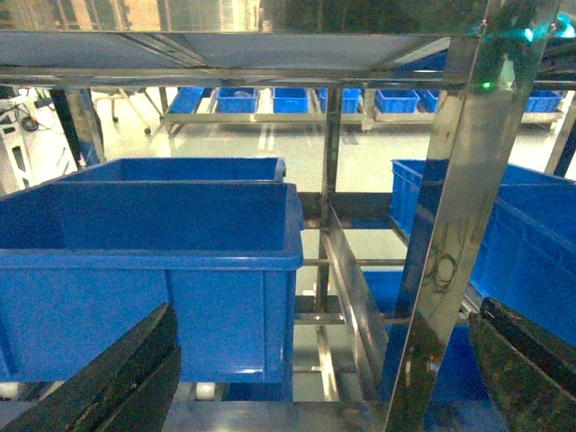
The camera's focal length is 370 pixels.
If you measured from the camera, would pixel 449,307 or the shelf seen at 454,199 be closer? shelf seen at 454,199
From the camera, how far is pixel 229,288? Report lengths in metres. 0.383
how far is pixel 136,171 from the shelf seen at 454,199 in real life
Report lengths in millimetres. 970
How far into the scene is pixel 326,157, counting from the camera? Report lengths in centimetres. 97.9
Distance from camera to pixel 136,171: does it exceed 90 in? no
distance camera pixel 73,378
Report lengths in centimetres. 7.4
